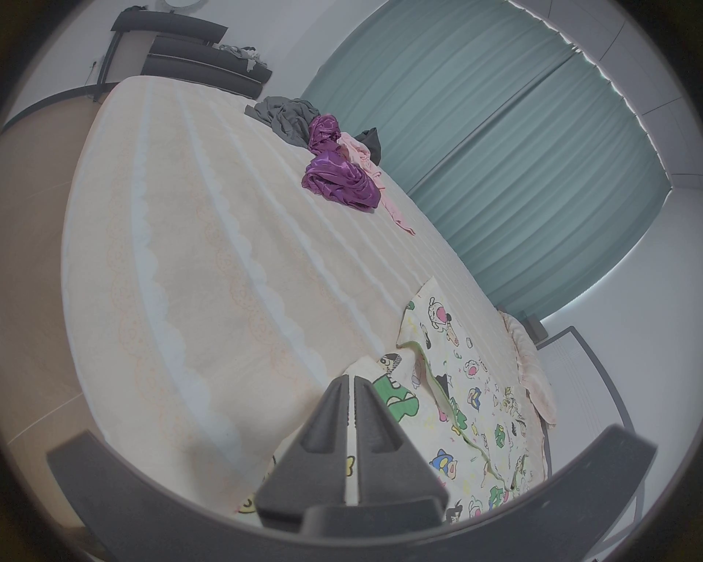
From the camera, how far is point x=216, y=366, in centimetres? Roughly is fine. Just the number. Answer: 9
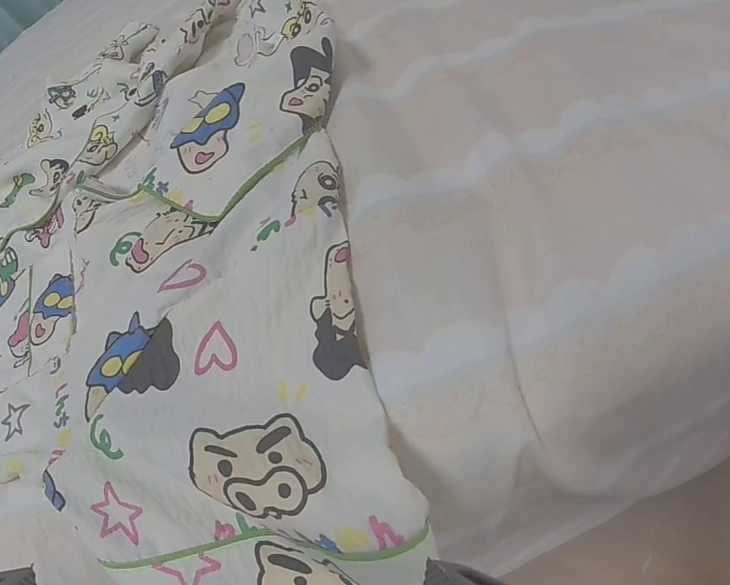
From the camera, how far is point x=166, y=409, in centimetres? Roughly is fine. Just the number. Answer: 15
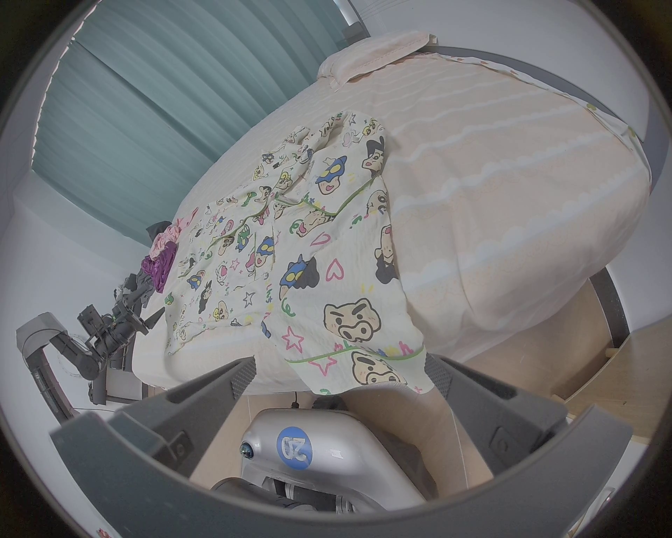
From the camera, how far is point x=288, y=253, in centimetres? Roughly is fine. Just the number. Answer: 22
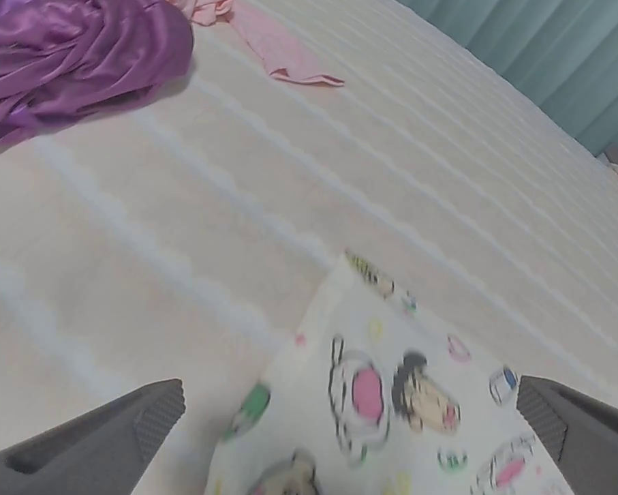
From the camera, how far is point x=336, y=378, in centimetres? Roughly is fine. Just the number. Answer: 19
